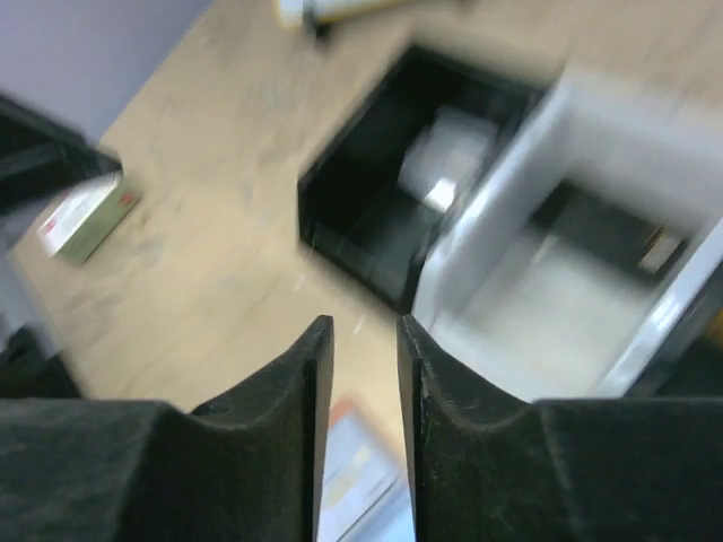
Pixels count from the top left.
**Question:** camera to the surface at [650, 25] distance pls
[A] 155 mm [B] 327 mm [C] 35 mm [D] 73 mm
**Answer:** [B] 327 mm

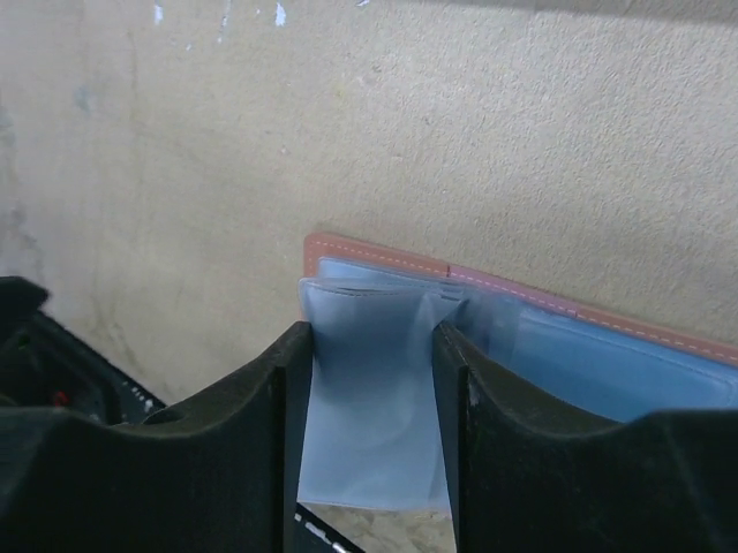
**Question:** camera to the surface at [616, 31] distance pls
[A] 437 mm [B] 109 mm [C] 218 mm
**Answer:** [B] 109 mm

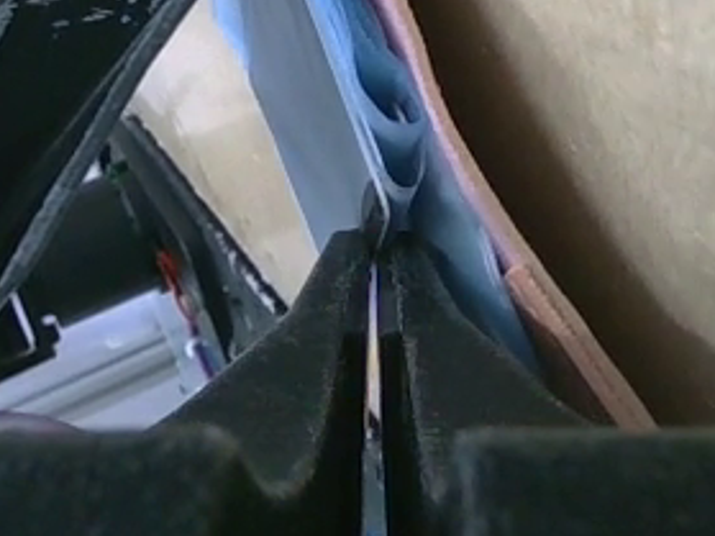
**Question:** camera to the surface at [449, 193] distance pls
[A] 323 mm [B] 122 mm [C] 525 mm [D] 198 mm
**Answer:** [B] 122 mm

